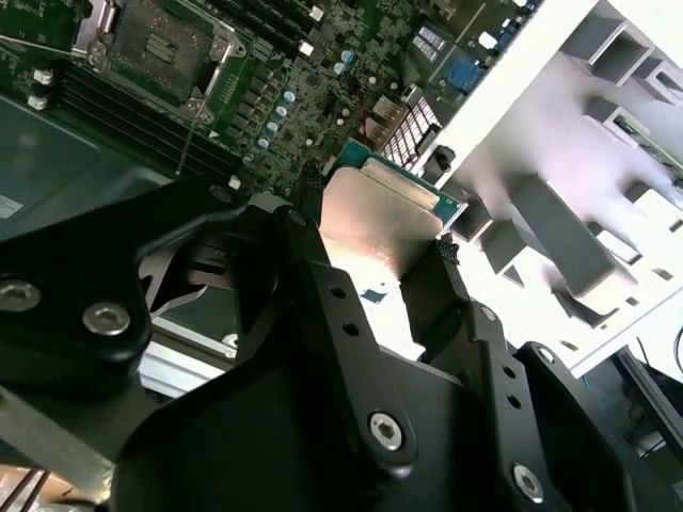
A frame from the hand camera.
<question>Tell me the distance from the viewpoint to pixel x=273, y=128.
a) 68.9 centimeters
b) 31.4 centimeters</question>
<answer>b</answer>
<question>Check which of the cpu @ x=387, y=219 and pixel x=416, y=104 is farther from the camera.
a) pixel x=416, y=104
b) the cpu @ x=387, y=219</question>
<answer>a</answer>
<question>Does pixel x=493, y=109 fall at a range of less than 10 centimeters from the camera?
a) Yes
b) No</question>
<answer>b</answer>
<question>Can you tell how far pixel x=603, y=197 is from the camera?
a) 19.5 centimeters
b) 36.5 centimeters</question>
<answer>b</answer>
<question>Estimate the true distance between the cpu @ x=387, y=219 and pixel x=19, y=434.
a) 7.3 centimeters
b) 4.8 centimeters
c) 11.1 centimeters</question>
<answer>c</answer>
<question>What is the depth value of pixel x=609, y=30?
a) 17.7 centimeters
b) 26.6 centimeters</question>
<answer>b</answer>
